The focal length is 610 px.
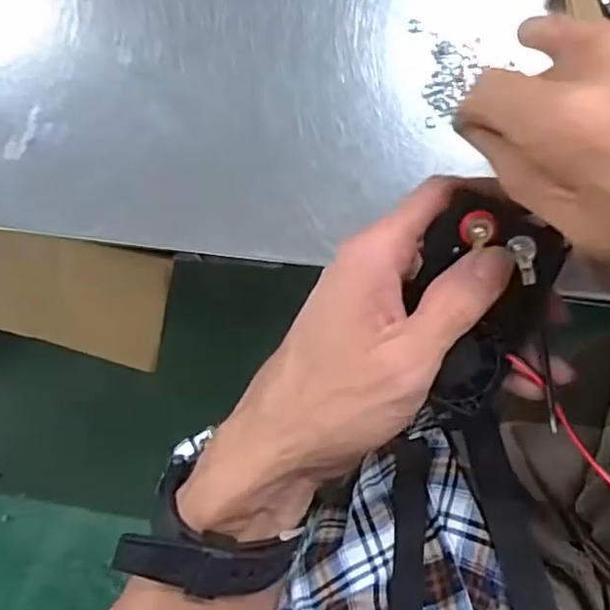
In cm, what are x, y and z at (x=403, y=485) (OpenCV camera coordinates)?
(7.3, 12.9, 45.6)

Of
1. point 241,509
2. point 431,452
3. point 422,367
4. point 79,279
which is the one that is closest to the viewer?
point 422,367

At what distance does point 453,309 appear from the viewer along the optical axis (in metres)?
0.225

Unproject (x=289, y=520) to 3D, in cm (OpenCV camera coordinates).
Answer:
(-0.5, 8.8, 26.9)

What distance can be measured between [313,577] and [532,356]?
264mm

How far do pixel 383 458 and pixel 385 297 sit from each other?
0.289m

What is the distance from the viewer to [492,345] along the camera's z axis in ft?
0.835

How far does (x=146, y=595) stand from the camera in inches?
11.17

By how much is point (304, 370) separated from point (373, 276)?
4.3 centimetres

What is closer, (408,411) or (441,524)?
(408,411)

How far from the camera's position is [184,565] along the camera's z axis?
25.6cm

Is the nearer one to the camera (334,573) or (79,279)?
(334,573)

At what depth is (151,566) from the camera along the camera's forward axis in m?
0.254

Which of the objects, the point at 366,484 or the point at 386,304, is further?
the point at 366,484

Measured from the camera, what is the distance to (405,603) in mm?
388

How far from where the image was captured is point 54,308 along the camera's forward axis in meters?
0.821

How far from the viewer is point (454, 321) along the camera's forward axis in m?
0.225

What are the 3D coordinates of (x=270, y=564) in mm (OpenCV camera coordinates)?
(-13, 106, 270)

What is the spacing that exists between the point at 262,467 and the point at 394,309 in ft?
0.250

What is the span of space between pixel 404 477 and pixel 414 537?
1.94 inches

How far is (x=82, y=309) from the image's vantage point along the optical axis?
2.680 feet

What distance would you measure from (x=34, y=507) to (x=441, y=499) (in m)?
1.026

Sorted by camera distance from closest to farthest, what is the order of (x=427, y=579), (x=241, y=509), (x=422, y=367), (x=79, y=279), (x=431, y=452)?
(x=422, y=367)
(x=241, y=509)
(x=427, y=579)
(x=431, y=452)
(x=79, y=279)
